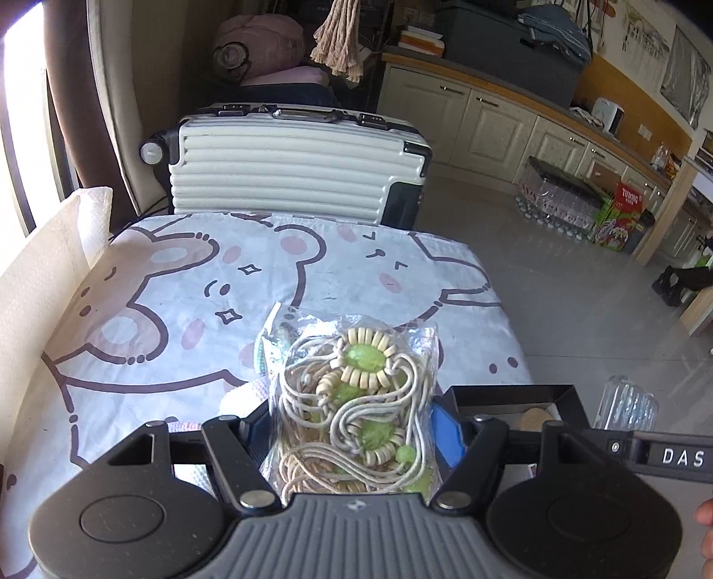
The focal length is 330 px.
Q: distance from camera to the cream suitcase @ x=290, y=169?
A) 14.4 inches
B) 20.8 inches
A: B)
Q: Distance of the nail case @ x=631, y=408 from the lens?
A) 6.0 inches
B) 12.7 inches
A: A)
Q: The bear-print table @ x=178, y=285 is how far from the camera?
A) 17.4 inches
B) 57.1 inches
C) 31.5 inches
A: A)
